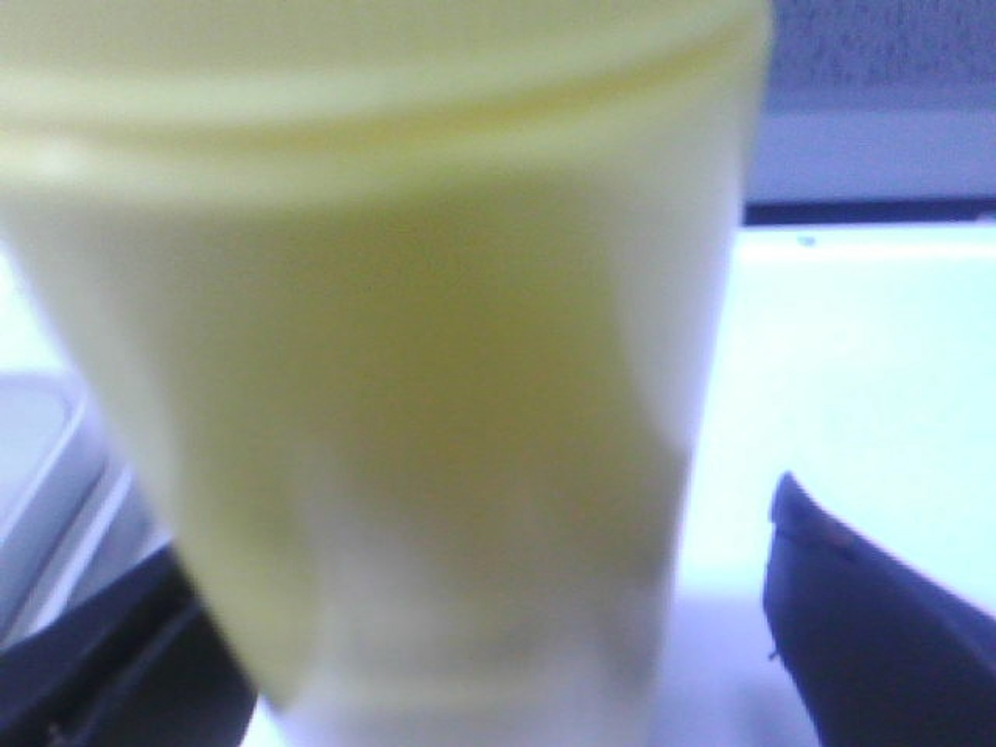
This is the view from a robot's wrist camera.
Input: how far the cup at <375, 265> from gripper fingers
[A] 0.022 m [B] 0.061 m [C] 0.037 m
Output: B
